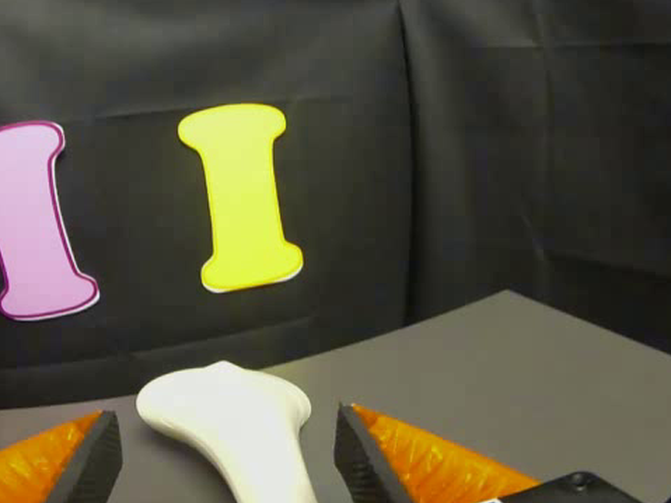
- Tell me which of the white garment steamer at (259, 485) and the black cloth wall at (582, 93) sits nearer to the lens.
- the white garment steamer
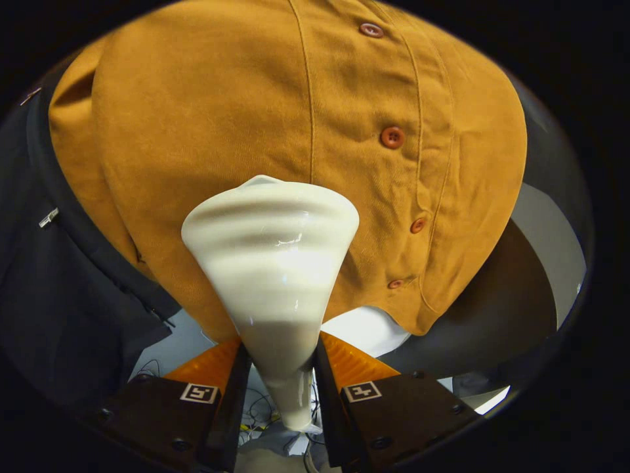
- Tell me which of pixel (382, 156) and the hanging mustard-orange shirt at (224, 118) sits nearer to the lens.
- the hanging mustard-orange shirt at (224, 118)
